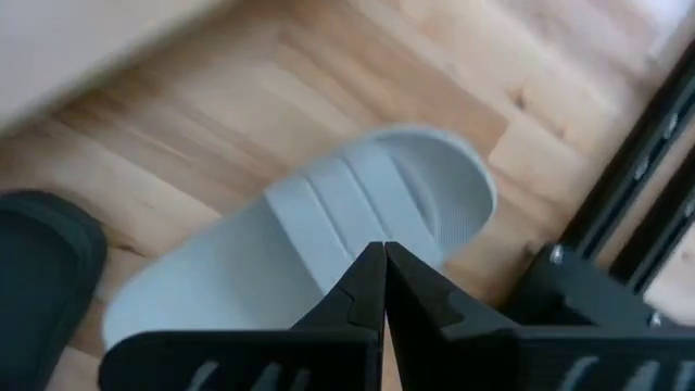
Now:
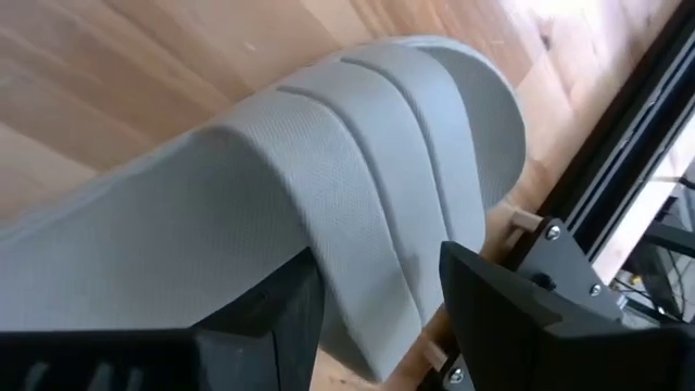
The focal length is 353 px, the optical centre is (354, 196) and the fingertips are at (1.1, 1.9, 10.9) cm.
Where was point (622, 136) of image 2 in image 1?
[633, 165]
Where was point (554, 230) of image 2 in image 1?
[555, 255]
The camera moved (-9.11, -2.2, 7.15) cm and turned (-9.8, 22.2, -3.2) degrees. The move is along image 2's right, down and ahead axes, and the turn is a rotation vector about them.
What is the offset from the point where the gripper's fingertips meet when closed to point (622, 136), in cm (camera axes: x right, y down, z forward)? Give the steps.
Same point in image 1: (633, 165)
Lens distortion: small
Corrected for the turn = (633, 165) rotated by (9.8, -22.2, 3.2) degrees = (462, 124)
Disparity in x = 462 − 622 = -160 px
Pixels from centre = 462 − 354 = 108 px
Depth = (focal length × move right − pixels from centre × move ahead) ÷ disparity = (353 × (-9.11) − 108 × 7.15) ÷ (-160) = (-3215.83 − 772.2) ÷ (-160) = -3988.03 ÷ (-160) = 24.9 cm
Right of the camera ≈ 19.2 cm
Down from the camera ≈ -4.3 cm
From the fingertips = (right, down, depth) − fingertips = (19.2, -4.3, 24.9) − (1.1, 1.9, 10.9) = (18.1, -6.2, 14.0) cm
Would closing now pinch that exact spot? no
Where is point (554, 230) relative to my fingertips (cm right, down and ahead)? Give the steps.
Same point in image 1: (555, 255)
Lens distortion: small
Corrected for the turn = (555, 255) rotated by (9.8, -22.2, 3.2) degrees = (397, 196)
Disparity in x = 397 − 554 = -157 px
Pixels from centre = 397 − 354 = 43 px
Depth = (focal length × move right − pixels from centre × move ahead) ÷ disparity = (353 × (-9.11) − 43 × 7.15) ÷ (-157) = (-3215.83 − 307.45) ÷ (-157) = -3523.28 ÷ (-157) = 22.4 cm
Right of the camera ≈ 12.8 cm
Down from the camera ≈ 2.2 cm
From the fingertips = (right, down, depth) − fingertips = (12.8, 2.2, 22.4) − (1.1, 1.9, 10.9) = (11.7, 0.3, 11.5) cm
Would closing now pinch that exact spot? no
